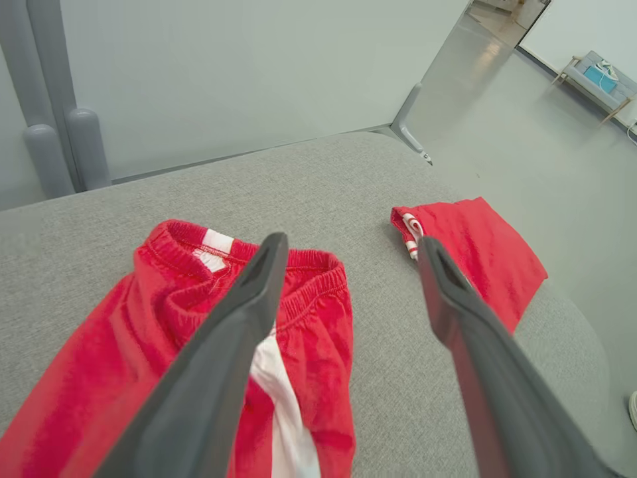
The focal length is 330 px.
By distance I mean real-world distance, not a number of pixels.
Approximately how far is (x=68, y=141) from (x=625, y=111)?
301.3cm

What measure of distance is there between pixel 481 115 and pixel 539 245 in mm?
736

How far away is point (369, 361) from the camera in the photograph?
0.803ft

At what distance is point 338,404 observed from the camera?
0.582ft

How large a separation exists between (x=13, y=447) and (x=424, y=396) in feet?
0.80

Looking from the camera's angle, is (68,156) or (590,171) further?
(590,171)

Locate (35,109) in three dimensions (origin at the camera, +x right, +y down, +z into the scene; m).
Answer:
(-0.361, -0.166, 0.410)

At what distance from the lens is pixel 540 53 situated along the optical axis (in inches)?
86.95

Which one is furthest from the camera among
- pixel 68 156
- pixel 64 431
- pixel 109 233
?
pixel 68 156

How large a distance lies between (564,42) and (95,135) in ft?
9.51

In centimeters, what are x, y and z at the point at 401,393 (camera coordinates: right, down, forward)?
(6.3, 11.6, 24.0)

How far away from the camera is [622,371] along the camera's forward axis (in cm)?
78.8

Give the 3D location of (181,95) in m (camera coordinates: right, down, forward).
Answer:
(-0.224, -0.235, 0.530)

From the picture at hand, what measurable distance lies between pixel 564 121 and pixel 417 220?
2152 mm

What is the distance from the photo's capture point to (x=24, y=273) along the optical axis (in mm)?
202

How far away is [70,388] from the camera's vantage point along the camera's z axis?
6.57 inches

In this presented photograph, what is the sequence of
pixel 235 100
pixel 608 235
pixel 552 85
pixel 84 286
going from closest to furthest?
pixel 84 286, pixel 235 100, pixel 608 235, pixel 552 85

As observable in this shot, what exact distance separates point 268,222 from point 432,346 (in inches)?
7.13

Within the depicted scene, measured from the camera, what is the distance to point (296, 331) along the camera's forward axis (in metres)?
0.19

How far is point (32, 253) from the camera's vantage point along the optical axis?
211 mm

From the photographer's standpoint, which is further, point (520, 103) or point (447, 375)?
point (520, 103)

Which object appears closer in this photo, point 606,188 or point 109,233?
point 109,233

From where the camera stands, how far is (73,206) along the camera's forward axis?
24.3cm
